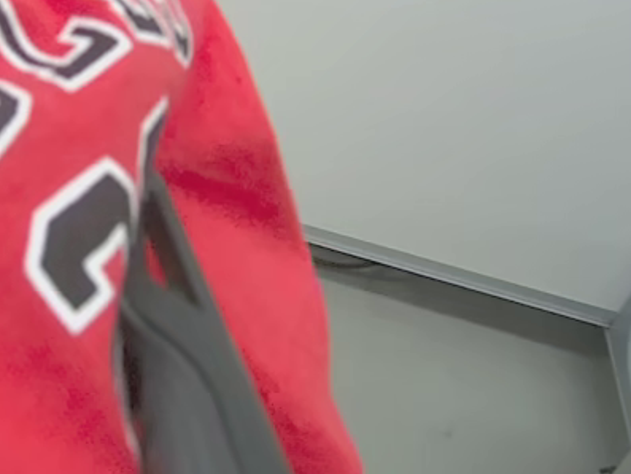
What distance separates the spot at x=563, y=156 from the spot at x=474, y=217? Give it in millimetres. Estimated: 91 millimetres.
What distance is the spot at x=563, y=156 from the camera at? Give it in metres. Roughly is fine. It's about 0.68 metres away.
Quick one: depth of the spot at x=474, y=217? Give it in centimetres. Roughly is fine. Maybe 73 centimetres.
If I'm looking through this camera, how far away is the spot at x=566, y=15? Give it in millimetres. The spot at x=566, y=15 sits about 601 millimetres away.
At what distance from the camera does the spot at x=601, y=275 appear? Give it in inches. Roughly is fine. 30 inches from the camera.
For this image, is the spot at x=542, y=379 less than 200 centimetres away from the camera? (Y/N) Y
